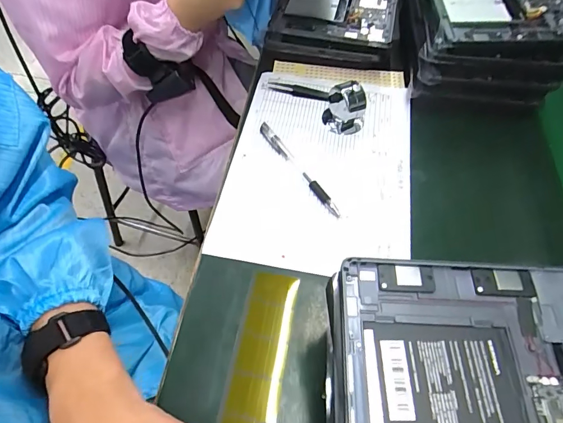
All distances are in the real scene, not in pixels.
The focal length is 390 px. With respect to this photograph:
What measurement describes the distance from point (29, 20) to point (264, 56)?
11.62 inches

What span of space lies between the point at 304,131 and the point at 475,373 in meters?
0.345

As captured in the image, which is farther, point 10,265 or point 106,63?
point 106,63

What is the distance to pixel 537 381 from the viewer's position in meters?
0.230

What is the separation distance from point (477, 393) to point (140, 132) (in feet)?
1.976

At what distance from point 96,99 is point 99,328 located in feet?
1.210

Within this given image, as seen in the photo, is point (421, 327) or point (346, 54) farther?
point (346, 54)

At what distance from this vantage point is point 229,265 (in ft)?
1.271

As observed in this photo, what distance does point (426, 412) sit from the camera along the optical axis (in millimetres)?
220

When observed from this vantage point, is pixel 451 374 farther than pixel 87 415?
No

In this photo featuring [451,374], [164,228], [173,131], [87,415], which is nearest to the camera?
[451,374]

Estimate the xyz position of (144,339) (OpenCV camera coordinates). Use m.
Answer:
(-0.165, 0.154, 0.469)

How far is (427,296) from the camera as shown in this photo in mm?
256

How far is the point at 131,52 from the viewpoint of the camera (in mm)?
506

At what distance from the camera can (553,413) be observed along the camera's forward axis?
221 millimetres

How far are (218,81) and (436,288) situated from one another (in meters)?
0.567

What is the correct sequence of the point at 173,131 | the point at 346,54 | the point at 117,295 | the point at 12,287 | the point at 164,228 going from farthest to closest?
the point at 164,228, the point at 173,131, the point at 346,54, the point at 117,295, the point at 12,287

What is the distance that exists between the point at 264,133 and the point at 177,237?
2.111ft

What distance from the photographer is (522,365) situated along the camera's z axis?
0.770 feet

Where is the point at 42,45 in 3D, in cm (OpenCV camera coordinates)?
(-30.1, -20.9, 49.3)

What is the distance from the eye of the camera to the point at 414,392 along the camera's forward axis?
225mm

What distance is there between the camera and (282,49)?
0.551 metres

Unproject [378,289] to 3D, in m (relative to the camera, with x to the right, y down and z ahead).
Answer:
(0.064, 0.052, 0.259)
